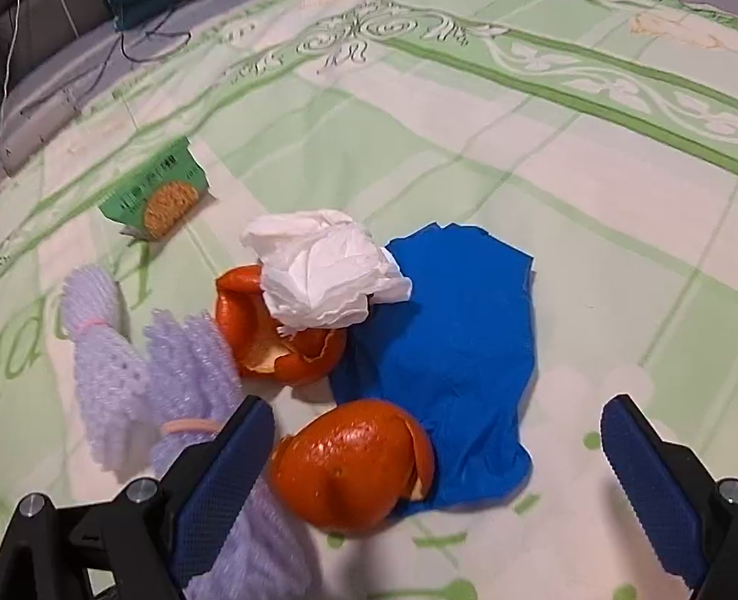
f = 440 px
**Question:** In this picture, how far from the camera is the spot at pixel (424, 59)? I need it in inches. Answer in JSON.
**Answer:** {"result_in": 14.9}

**Question:** Give the depth of the spot at pixel (366, 382) relative to the camera. I need it in inches. Answer in JSON.
**Answer:** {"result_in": 7.6}

**Question:** Tell me how far into the scene the spot at pixel (303, 133) sits, measured from the camera. I need it in inches. Answer in JSON.
**Answer:** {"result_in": 13.6}

**Question:** How much distance separates the camera from the spot at pixel (448, 448)? I need it in inches. Answer in JSON.
**Answer:** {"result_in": 6.3}

**Question:** Give the depth of the spot at pixel (525, 58) relative to the camera. I need it in inches. Answer in JSON.
**Answer:** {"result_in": 13.4}

**Question:** Along the viewing direction, how far away is the spot at pixel (289, 392)? I need it in inches. Answer in JSON.
**Answer:** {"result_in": 8.3}

